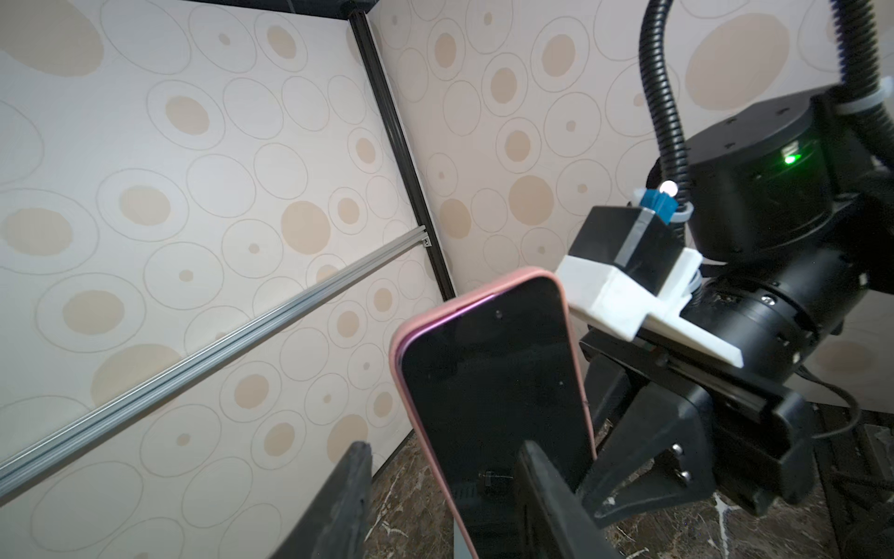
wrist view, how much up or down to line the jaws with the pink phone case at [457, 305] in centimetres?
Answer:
2.7 up
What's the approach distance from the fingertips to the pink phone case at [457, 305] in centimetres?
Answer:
3.9
